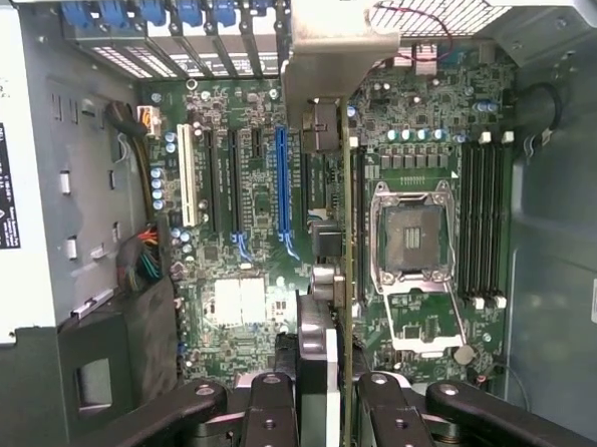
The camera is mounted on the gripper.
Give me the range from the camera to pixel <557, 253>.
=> Somewhere near 11.7 inches.
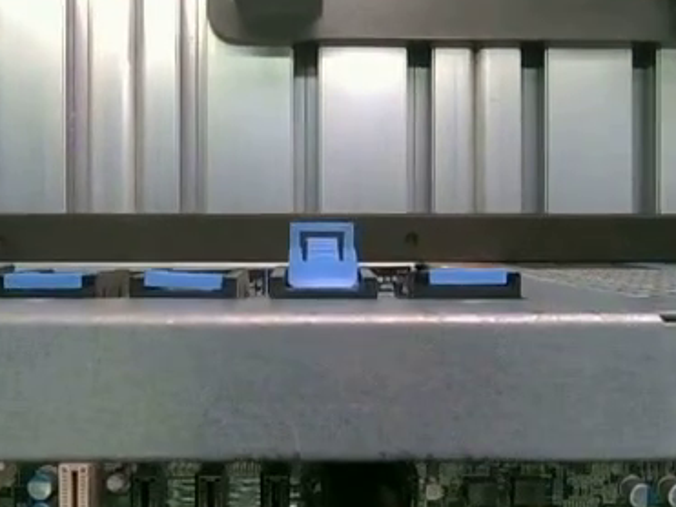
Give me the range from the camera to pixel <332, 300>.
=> Somewhere near 3.9 inches.
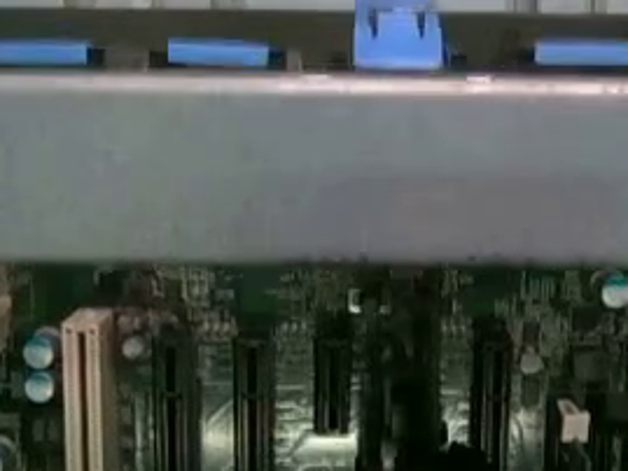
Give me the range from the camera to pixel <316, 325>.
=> Somewhere near 9.4 inches.
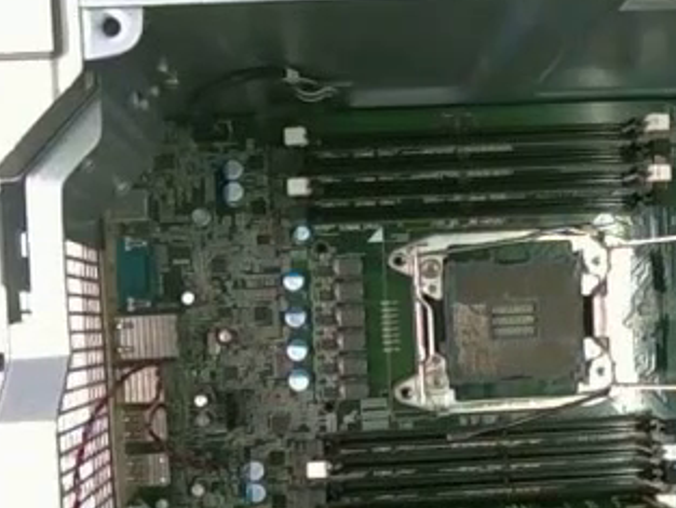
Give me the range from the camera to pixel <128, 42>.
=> Somewhere near 8.5 inches.
